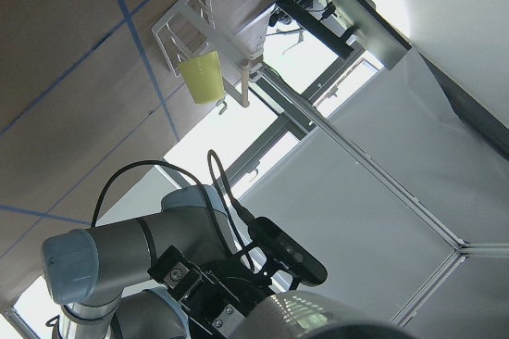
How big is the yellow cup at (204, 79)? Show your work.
Physical span ≈ 7.9 cm
Edges: (197, 57), (212, 101)
Apparent span = √((212 − 197)² + (101 − 57)²) = 46 px
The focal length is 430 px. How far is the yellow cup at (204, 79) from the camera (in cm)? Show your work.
Depth = focal length × physical span / apparent span = 430 × 7.9 / 46 = 73.8 cm
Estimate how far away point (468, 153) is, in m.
2.84
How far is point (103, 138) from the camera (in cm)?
95.6
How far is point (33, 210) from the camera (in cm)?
95.7
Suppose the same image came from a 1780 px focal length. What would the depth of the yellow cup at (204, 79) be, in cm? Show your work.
Depth = focal length × physical span / apparent span = 1780 × 7.9 / 46 = 305.7 cm
